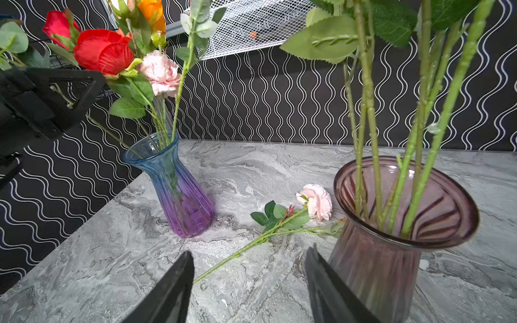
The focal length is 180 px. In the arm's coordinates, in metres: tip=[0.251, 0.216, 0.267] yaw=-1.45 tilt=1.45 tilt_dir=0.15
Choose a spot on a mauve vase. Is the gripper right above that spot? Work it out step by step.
Mauve vase: at (377, 265)
Where the gripper would land: below the picture
Error right in the picture ≈ 0.104 m
Error up in the picture ≈ 0.038 m
Picture right, in the arm's axes = (cos(yaw), sin(yaw)) = (cos(-1.45), sin(-1.45)) = (0.121, -0.993)
Picture up, in the arm's axes = (-sin(yaw), cos(yaw)) = (0.993, 0.121)
Move = error right * picture right + error up * picture up = 0.104 * (0.121, -0.993) + 0.038 * (0.993, 0.121) = (0.050, -0.099) m
Goal = tip + move = (0.251, 0.216) + (0.050, -0.099) = (0.301, 0.117) m
Length of the move = sqrt(0.050^2 + (-0.099)^2) = 0.111 m
Lined up (within 0.02 m)? 0.111 >= 0.02, so no
